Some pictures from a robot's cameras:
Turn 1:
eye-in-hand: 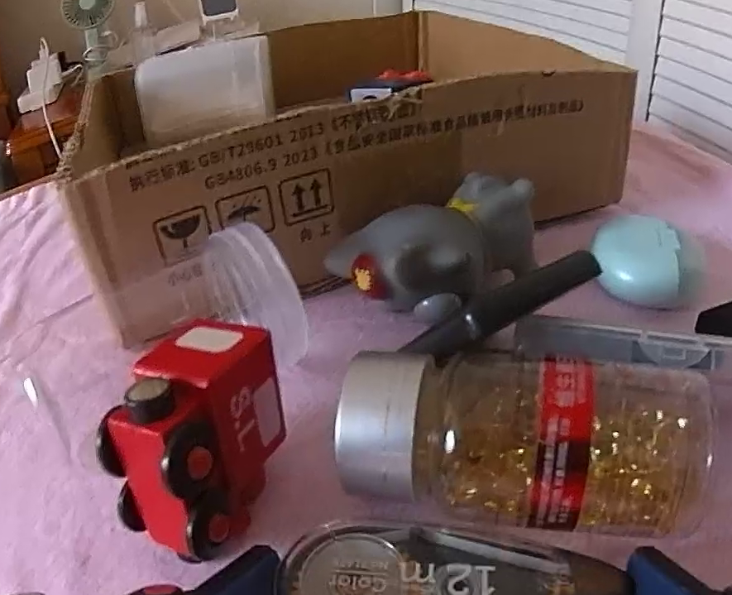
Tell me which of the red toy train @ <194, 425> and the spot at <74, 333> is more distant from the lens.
the spot at <74, 333>
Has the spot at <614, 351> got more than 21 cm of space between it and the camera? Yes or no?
no
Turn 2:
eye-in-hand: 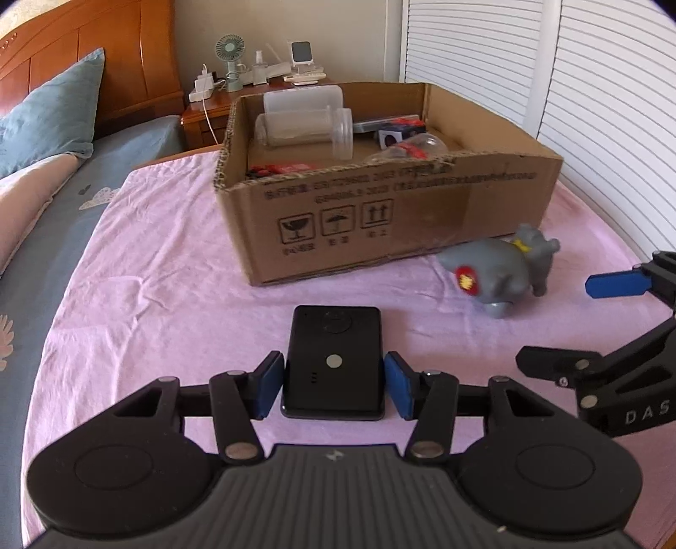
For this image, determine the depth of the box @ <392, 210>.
18.4 cm
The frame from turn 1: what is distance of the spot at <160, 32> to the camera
109.4 cm
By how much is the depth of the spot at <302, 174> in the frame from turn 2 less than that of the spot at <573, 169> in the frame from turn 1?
11.8 cm
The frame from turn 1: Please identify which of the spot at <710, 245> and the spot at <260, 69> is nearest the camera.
the spot at <710, 245>
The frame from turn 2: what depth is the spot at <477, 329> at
17.8 cm
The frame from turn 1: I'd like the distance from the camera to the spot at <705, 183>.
33.1 cm
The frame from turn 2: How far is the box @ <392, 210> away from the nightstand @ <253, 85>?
100.0 cm
